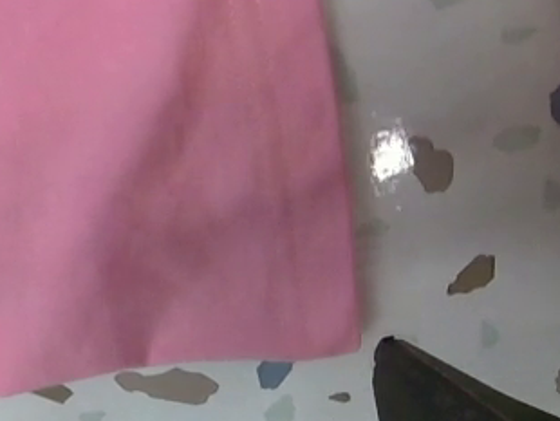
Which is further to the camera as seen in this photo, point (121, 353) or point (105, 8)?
point (121, 353)

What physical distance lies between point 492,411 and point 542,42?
11.8cm

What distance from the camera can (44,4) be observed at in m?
0.181

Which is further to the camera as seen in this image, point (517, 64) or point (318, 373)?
point (318, 373)

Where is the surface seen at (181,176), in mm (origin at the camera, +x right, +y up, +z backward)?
(-27, 9, -195)

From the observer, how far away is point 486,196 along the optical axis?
0.662 ft

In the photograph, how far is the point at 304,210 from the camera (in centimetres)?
20.0

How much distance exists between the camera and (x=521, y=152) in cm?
19.9

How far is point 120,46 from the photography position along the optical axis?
0.185 meters

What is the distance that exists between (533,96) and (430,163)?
30 mm

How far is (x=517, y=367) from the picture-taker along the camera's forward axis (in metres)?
0.217

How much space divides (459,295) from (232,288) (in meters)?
0.065

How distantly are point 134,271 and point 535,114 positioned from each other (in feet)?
0.377

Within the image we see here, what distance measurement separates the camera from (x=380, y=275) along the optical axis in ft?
0.678

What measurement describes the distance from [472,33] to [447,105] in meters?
0.018

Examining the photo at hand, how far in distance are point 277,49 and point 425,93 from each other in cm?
4.0

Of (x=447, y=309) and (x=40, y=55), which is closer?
(x=40, y=55)

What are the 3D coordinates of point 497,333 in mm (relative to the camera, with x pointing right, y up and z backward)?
(62, -36, -213)

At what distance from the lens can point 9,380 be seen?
0.686 feet

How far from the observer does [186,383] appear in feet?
0.698

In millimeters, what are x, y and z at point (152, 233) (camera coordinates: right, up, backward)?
(-36, -7, -199)
